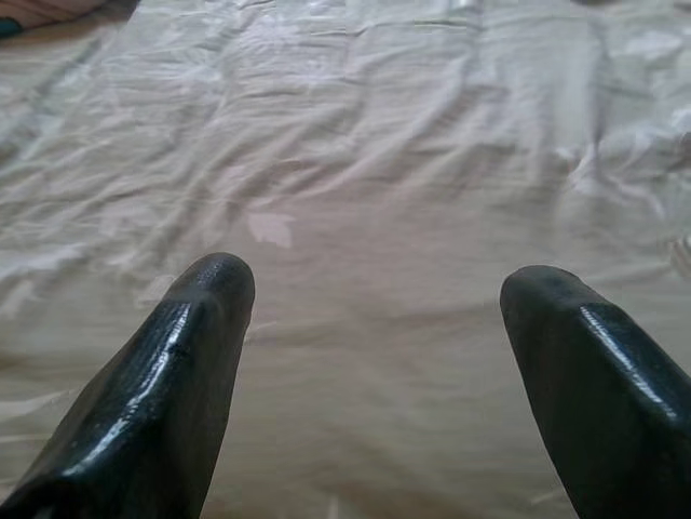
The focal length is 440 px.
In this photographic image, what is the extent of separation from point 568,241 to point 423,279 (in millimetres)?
110

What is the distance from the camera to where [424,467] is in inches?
8.88

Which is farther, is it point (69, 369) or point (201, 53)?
point (201, 53)

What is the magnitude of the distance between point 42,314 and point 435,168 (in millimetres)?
300

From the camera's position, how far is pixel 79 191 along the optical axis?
1.146ft

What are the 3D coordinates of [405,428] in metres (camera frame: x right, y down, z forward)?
(0.032, 0.092, 0.236)

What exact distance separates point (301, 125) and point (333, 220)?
120 millimetres

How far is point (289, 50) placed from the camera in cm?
48.3

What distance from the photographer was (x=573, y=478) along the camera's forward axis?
0.07m

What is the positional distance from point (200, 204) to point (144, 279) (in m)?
0.07

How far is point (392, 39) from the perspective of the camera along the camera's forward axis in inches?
19.36

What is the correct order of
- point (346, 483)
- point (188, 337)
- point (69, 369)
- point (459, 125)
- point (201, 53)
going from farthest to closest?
point (201, 53)
point (459, 125)
point (69, 369)
point (346, 483)
point (188, 337)

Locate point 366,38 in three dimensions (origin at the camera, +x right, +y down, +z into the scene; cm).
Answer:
(2.4, -25.3, 49.6)

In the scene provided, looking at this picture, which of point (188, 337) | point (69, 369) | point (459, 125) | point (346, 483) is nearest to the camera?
point (188, 337)

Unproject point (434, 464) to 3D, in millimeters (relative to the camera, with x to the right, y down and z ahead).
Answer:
(47, 107, 226)

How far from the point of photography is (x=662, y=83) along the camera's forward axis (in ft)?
1.39

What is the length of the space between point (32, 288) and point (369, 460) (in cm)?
24.9

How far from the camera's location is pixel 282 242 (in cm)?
31.3

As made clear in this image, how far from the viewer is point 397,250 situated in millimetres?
306

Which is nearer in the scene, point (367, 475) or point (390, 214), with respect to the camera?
point (367, 475)

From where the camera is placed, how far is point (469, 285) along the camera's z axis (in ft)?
0.94

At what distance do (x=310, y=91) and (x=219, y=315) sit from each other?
1.297 feet

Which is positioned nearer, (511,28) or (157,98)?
(157,98)
